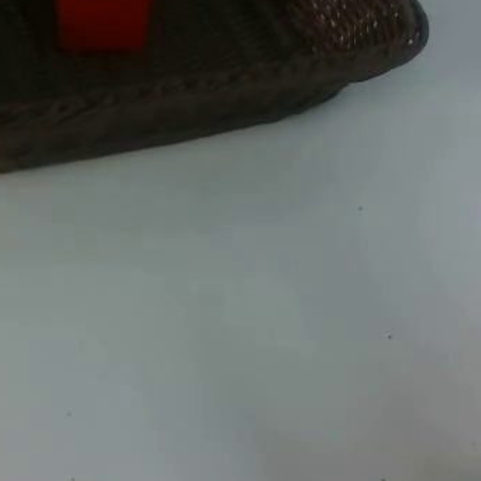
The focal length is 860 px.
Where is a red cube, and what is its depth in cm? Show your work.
Location: (103, 3)
Edge pixels: (57, 4), (150, 4)
Apparent size = 150 - 57 = 93 px
Physical size ≈ 5.1 cm
Depth = focal length · physical size / apparent size = 860 · 5.1 / 93 = 47.2 cm
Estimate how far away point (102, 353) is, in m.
0.43
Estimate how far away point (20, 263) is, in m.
0.46
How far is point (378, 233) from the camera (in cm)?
49.6
